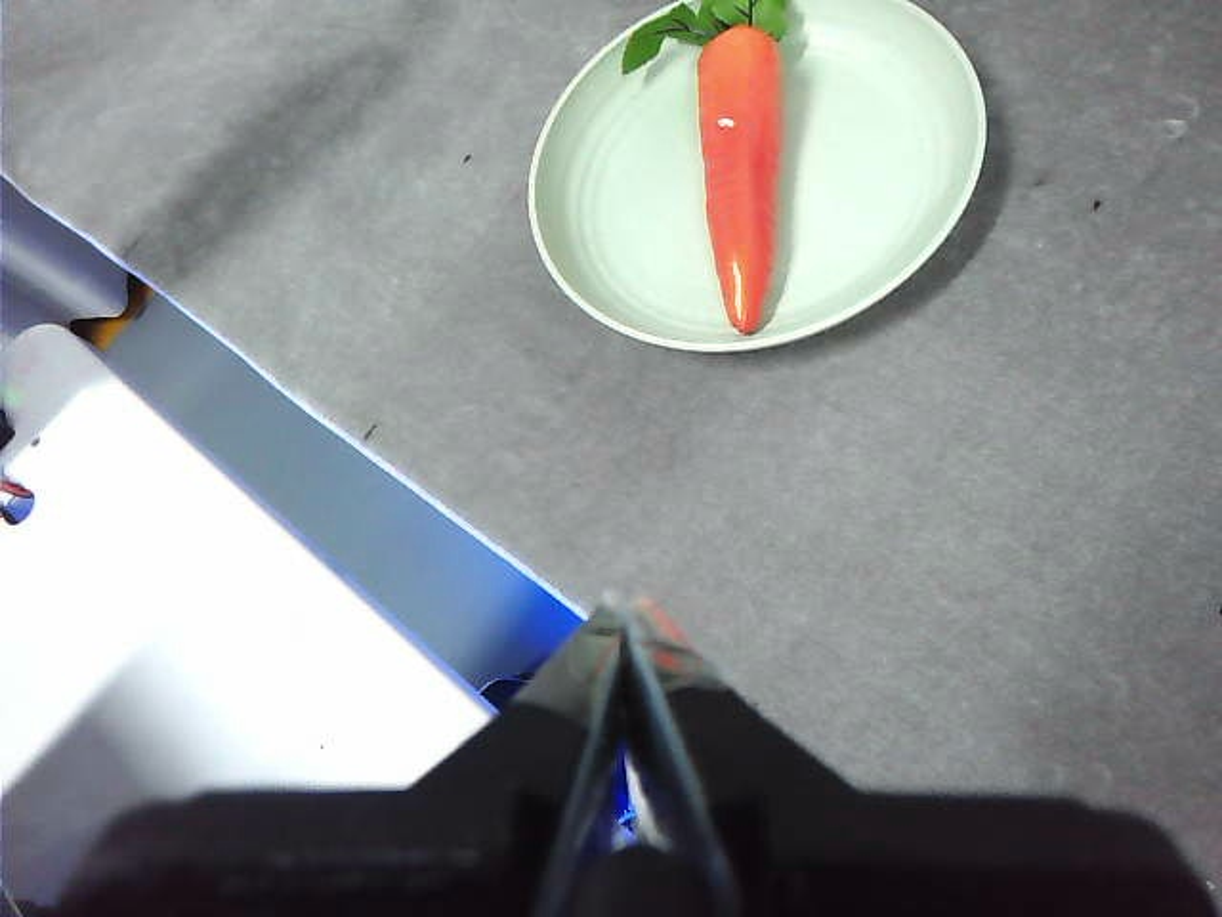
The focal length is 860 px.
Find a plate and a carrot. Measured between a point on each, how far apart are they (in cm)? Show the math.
Plate: pixel (879, 155), depth ≈ 38.2 cm
Carrot: pixel (743, 161), depth ≈ 36.5 cm
Difference across the image ≈ 6.3 cm
Depth difference = 38.2 − 36.5 = 1.7 cm
Distance = √(difference across the image² + depth difference²) = √(6.3² + 1.7²) = 6.5 cm
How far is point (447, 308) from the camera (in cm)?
42.5
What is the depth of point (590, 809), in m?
0.098
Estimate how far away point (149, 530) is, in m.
0.422
